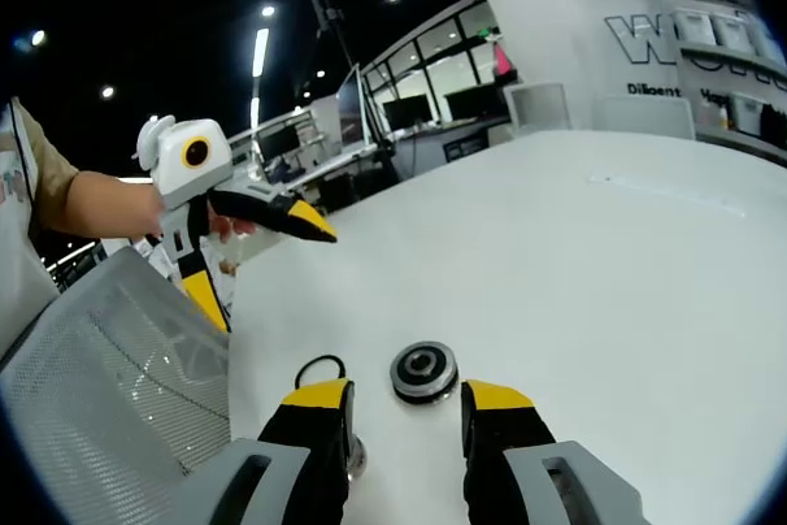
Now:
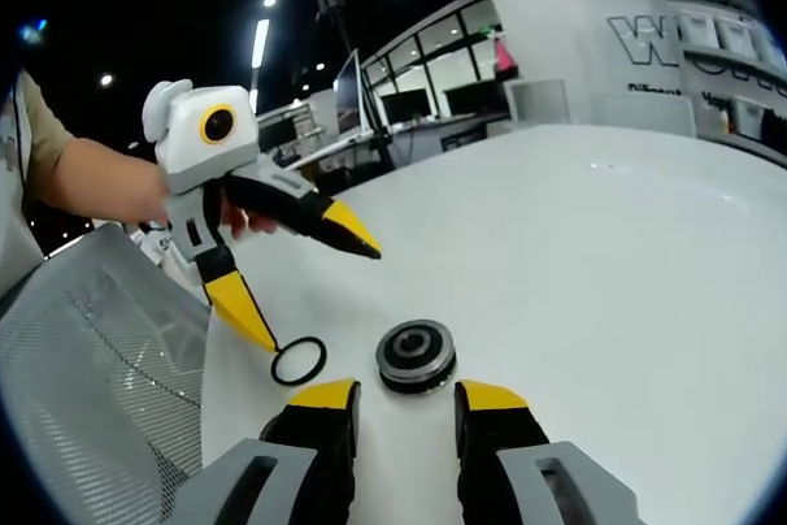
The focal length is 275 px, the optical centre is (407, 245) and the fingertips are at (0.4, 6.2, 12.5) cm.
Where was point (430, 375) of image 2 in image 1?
[436, 389]
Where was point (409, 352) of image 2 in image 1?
[418, 371]
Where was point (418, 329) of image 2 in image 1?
[426, 350]
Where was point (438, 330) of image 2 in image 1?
[442, 351]
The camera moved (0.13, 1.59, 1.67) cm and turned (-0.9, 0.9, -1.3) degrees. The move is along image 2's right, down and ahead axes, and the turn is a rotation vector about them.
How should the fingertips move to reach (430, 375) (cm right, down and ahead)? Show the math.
Match in image 1: (436, 389)
Lens distortion: too large to triangulate
Estimated depth ≈ 12.1 cm
Right of the camera ≈ 1.1 cm
Down from the camera ≈ 6.2 cm
Offset = (right, down, depth) - fingertips = (1.1, 6.2, 12.1) - (0.4, 6.2, 12.5) = (0.7, 0.0, -0.4) cm
Between the fingers? yes
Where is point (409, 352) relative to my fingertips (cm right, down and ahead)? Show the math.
Match in image 1: (418, 371)
Lens distortion: too large to triangulate
Estimated depth ≈ 13.1 cm
Right of the camera ≈ 0.1 cm
Down from the camera ≈ 5.4 cm
Offset = (right, down, depth) - fingertips = (0.1, 5.4, 13.1) - (0.4, 6.2, 12.5) = (-0.3, -0.8, 0.6) cm
Between the fingers? maybe
